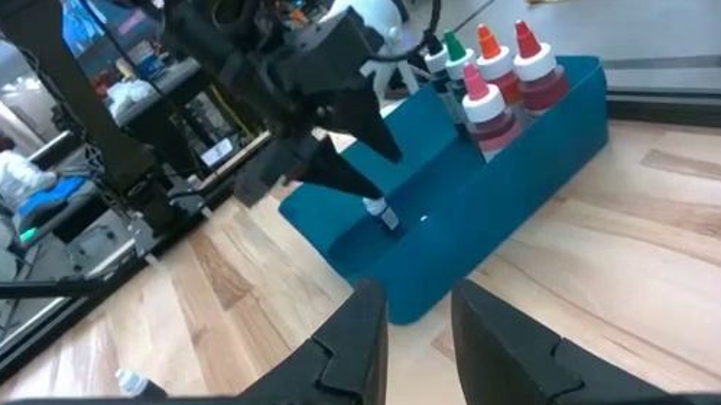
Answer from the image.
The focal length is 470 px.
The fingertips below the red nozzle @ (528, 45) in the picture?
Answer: yes
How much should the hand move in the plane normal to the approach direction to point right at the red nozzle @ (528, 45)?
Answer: 3.9 inches right, 2.1 inches up
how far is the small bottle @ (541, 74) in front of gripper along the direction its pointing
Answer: approximately 10.0 inches
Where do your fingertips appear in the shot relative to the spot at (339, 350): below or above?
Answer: above
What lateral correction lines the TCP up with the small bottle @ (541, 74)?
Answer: 4.3 inches right
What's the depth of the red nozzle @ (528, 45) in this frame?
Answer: approximately 13.2 inches
